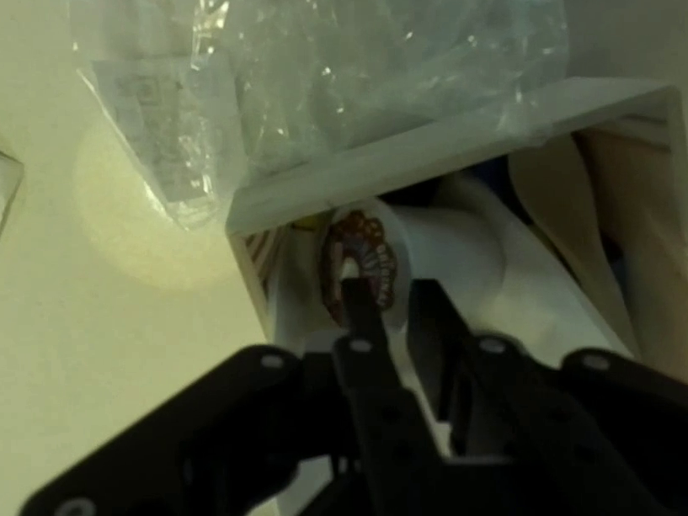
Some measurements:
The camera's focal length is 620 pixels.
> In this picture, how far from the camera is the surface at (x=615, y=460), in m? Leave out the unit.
0.092
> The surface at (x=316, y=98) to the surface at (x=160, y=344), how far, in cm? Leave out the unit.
11.8
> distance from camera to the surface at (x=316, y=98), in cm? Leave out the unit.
22.1
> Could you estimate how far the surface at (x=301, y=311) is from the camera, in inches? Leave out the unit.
7.5
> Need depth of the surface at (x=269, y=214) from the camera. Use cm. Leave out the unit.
17.6
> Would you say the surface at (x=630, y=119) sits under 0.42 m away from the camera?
yes
